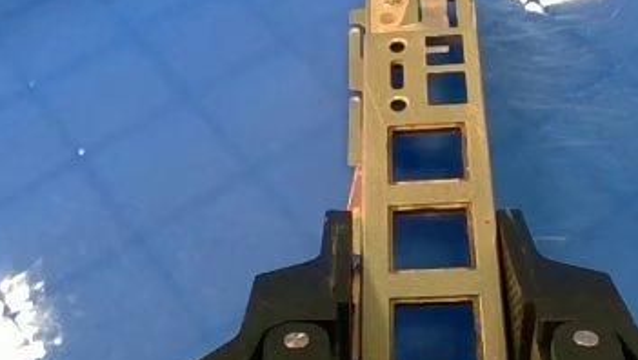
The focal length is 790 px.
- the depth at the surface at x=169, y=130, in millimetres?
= 209
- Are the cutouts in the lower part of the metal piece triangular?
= No, they're roughly square.
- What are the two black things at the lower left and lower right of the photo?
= They are the fingers of the gripper.
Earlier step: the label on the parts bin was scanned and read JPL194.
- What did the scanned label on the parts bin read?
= The label on the parts bin read JPL194.
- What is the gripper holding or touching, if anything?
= A long metal bracket with cutouts.
